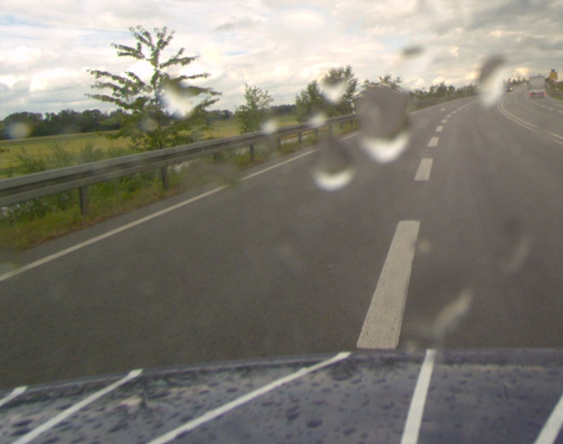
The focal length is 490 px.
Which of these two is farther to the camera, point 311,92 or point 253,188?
point 311,92

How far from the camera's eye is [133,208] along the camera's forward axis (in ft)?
30.4

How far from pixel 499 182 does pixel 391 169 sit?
2.90m

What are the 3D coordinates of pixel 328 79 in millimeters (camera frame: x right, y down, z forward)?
(4464, -14012, 49386)

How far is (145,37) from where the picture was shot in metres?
19.7

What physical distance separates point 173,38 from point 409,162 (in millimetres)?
12041

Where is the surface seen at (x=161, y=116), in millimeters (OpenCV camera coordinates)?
(-4402, -4110, 20809)

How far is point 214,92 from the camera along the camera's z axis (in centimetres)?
2223

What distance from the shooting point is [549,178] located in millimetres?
8431

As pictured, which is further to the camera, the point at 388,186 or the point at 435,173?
the point at 435,173

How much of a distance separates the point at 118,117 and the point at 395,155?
11.4 metres

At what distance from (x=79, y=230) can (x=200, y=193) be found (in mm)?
2591

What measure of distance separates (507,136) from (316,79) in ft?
83.5

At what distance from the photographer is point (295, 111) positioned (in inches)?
1623

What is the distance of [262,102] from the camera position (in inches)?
1207

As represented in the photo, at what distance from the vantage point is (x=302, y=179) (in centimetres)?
1065

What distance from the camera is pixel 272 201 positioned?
8.74m

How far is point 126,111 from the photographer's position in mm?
20549

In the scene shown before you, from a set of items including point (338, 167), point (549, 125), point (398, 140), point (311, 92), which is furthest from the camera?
point (311, 92)

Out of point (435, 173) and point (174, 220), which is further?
point (435, 173)

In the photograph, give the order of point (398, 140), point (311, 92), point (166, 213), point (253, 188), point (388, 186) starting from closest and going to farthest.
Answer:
point (166, 213) → point (388, 186) → point (253, 188) → point (398, 140) → point (311, 92)

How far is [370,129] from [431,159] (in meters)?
11.1

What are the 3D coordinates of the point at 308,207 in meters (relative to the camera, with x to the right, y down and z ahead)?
(0.45, -0.20, 7.98)
